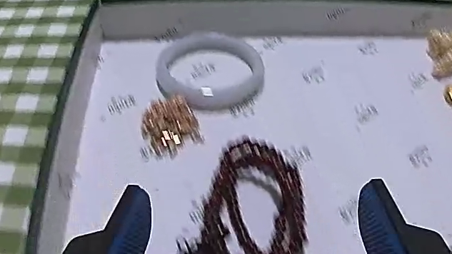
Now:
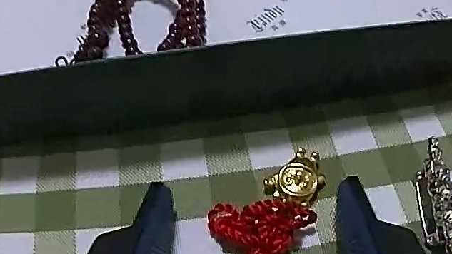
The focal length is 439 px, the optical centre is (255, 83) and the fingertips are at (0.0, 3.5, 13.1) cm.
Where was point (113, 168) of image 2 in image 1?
out of view
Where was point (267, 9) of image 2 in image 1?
[353, 199]
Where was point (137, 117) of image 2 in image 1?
out of view
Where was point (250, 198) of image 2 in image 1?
out of view
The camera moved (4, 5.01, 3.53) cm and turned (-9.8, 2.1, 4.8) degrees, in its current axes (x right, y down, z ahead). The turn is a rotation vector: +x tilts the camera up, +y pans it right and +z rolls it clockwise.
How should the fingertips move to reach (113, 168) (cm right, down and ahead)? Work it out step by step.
Match in image 1: out of view, so can't triangulate
Depth by eye ≈ 13.8 cm
Right of the camera ≈ -4.7 cm
Down from the camera ≈ 2.8 cm
From the fingertips = (right, down, depth) − fingertips = (-4.7, 2.8, 13.8) − (0.0, 3.5, 13.1) = (-4.7, -0.7, 0.7) cm
Between the fingers? maybe
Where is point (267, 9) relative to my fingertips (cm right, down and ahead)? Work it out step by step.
Match in image 1: (353, 199)
Lens distortion: small
Without the rotation = (353, 199) rotated by (9.8, -2.1, -4.8) degrees = (340, 113)
Disparity in y = 113 − 9 = 104 px
Pixels from centre = 113 − 83 = 30 px
Depth = (focal length × move down − pixels from centre × move ahead) / disparity = (439 × 5.01 − 30 × 3.53) / 104 = (2199.39 − 105.9) / 104 = 2093.49 / 104 = 20.1 cm
Right of the camera = (x − centre x) × depth / focal length = (267 − 255) × 20.1 / 439 = 0.5 cm
Down from the camera = (y − centre y) × depth / focal length = (9 − 83) × 20.1 / 439 = -3.4 cm
From the fingertips = (right, down, depth) − fingertips = (0.5, -3.4, 20.1) − (0.0, 3.5, 13.1) = (0.5, -6.9, 7.0) cm
Between the fingers? no
